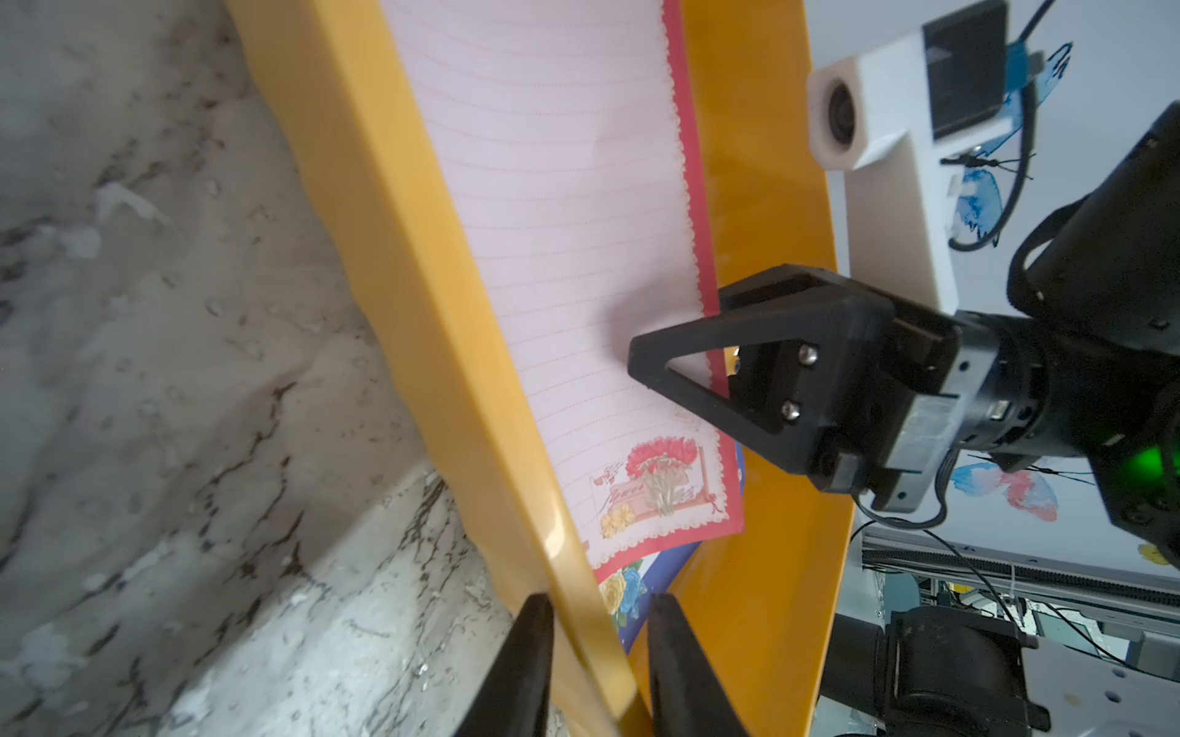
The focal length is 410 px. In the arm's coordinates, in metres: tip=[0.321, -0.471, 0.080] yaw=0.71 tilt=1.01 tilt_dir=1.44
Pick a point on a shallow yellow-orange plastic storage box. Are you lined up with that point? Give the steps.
Shallow yellow-orange plastic storage box: at (756, 587)
Going straight down, the gripper lands at: (456, 560)
Gap right in the picture ≈ 0.157 m
Gap up in the picture ≈ -0.039 m
Picture right, in the arm's axes = (cos(yaw), sin(yaw)) = (cos(0.71), sin(0.71)) = (0.758, 0.652)
Picture up, in the arm's axes = (-sin(yaw), cos(yaw)) = (-0.652, 0.758)
Move = gap right * picture right + gap up * picture up = 0.157 * (0.758, 0.652) + (-0.039) * (-0.652, 0.758) = (0.144, 0.073) m
Target = tip + move = (0.321, -0.471) + (0.144, 0.073) = (0.465, -0.398) m
Length of the move = sqrt(0.144^2 + 0.073^2) = 0.161 m
Lined up (within 0.02 m)? 0.161 >= 0.02, so no
